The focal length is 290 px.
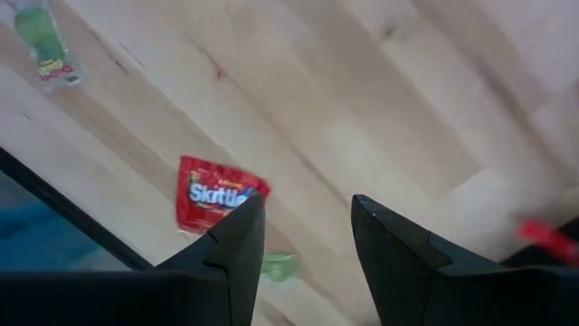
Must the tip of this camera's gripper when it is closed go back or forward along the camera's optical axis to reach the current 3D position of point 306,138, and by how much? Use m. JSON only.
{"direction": "forward", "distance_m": 0.112}

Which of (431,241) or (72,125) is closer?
(431,241)

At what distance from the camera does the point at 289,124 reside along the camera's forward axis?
0.718ft

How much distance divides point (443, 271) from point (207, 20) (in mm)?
201

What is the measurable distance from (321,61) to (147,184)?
17.4 centimetres

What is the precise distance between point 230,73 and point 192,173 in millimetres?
85

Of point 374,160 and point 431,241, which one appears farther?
point 374,160

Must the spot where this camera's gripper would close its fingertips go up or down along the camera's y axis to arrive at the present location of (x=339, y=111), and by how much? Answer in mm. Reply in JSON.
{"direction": "up", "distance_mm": 54}

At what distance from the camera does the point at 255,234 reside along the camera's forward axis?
0.269ft

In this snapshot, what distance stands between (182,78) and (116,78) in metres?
0.05

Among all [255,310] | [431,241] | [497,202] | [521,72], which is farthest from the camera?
[255,310]

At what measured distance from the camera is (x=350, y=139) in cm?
21.8

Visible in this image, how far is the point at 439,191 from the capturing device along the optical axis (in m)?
0.23

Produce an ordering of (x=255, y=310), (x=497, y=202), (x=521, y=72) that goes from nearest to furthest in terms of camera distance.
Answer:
(x=521, y=72)
(x=497, y=202)
(x=255, y=310)

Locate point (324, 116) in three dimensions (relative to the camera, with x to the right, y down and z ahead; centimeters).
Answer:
(2.7, -3.3, 21.4)

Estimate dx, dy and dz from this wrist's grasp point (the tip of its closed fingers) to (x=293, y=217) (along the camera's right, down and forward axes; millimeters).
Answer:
(-5, 29, 137)

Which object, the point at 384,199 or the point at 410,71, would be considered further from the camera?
the point at 384,199

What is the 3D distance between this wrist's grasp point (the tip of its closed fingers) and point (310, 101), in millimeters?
119

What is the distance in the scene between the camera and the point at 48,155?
9.69 inches

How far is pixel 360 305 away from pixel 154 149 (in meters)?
0.23

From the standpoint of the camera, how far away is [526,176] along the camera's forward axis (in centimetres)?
21.6

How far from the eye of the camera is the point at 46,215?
26.6 centimetres

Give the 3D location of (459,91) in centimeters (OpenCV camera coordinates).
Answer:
(11.7, -4.8, 20.0)

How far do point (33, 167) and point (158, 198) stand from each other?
113 millimetres

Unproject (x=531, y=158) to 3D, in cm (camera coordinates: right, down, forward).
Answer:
(17.7, -0.2, 21.1)

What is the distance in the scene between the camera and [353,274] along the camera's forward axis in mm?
262

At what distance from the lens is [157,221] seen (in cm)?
26.0
